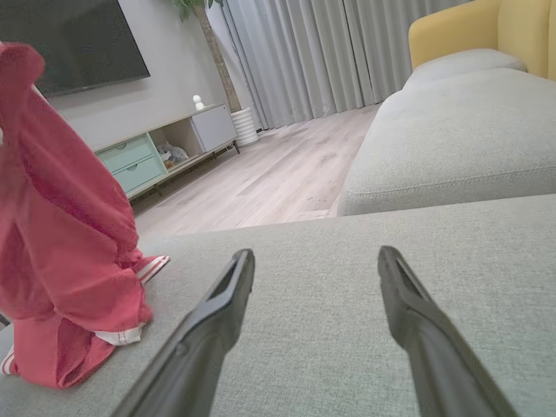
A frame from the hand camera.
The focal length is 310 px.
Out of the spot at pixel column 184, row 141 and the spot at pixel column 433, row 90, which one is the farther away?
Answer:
the spot at pixel column 184, row 141
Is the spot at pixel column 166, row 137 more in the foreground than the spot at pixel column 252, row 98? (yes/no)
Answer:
yes
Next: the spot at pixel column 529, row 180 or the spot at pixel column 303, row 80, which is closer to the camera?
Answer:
the spot at pixel column 529, row 180
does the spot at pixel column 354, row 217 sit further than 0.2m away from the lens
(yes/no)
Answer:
yes
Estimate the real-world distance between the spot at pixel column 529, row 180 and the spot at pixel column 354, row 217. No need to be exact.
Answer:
0.3m
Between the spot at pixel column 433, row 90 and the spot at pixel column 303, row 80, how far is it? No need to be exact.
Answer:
2.9m
